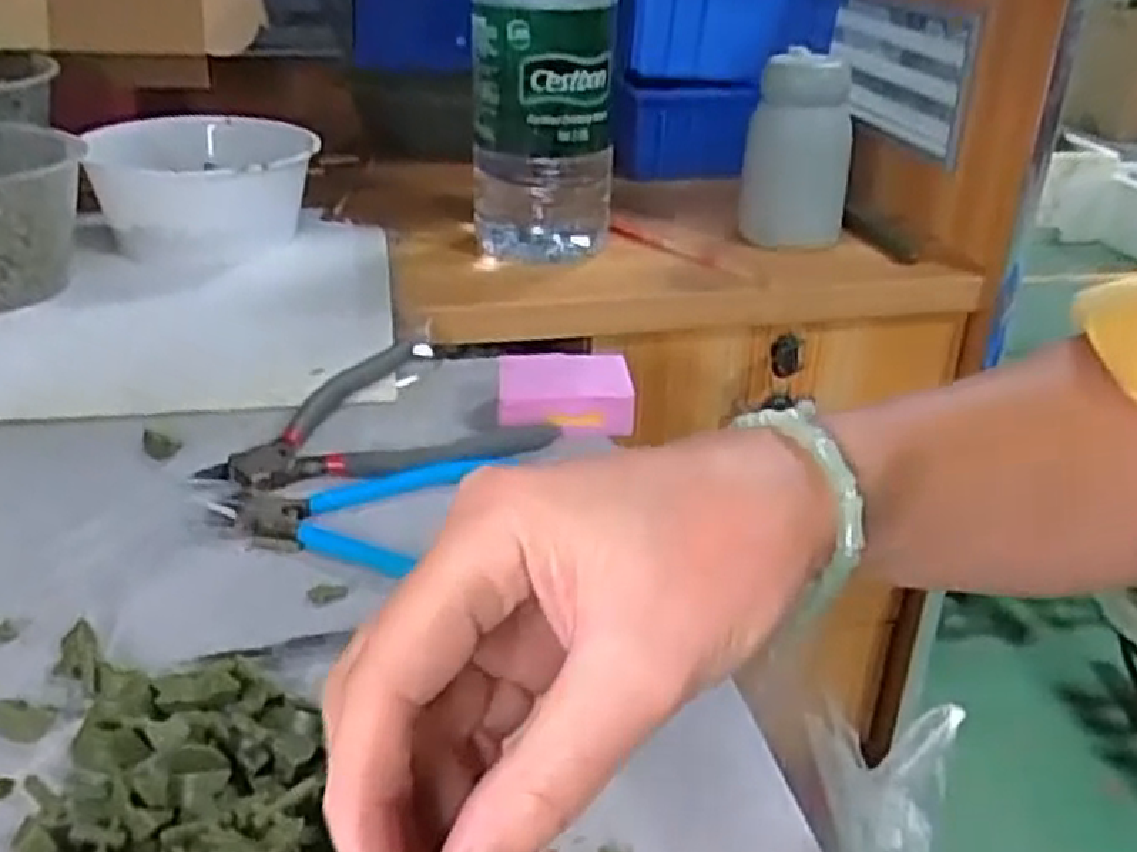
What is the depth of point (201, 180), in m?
0.77
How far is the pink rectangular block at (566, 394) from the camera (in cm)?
59.7
